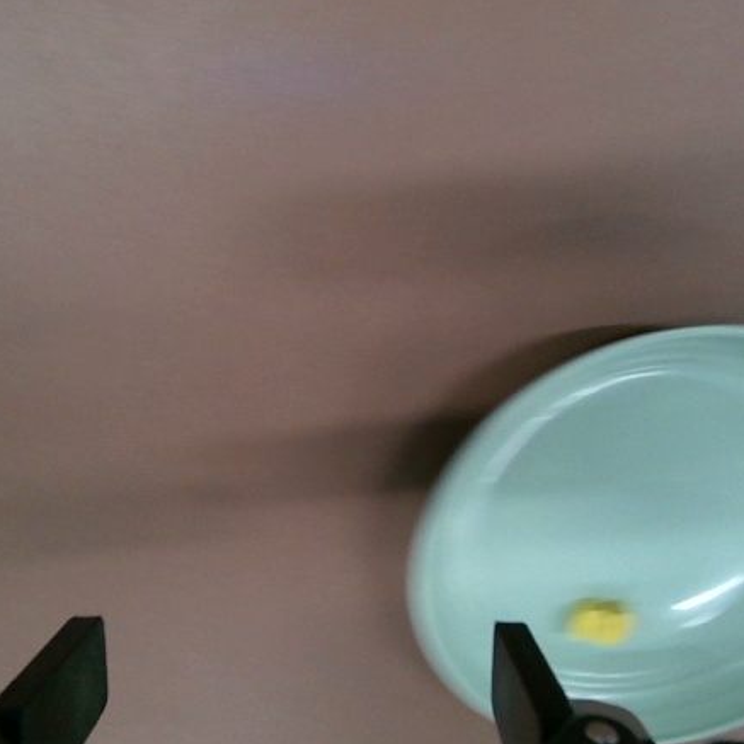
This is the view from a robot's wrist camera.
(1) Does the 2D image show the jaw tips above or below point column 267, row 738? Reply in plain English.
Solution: In the 2D image, the jaw tips are above point column 267, row 738.
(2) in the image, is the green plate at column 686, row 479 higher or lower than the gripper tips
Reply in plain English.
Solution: The green plate at column 686, row 479 is higher in the image.
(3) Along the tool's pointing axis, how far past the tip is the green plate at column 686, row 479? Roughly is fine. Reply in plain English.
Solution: Along where the gripper points, the separation between its tips and the green plate at column 686, row 479 is 11 centimetres.
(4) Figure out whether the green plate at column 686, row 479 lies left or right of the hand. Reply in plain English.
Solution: Relative to the end effector, the green plate at column 686, row 479 falls on the right.
